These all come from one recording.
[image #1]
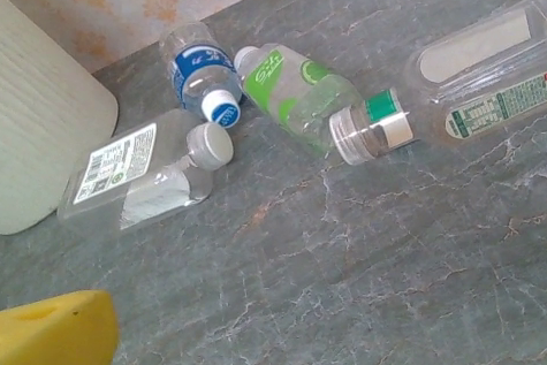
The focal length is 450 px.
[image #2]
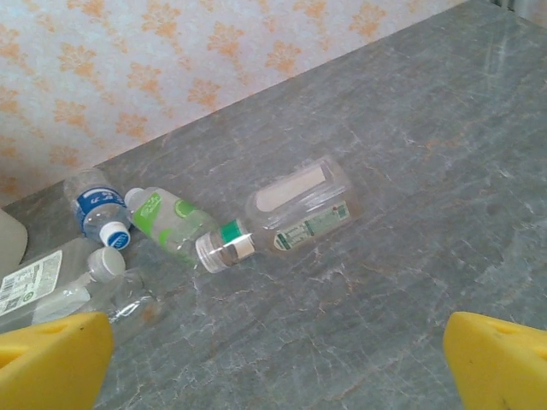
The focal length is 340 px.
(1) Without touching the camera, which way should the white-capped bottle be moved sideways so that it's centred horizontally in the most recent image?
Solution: right
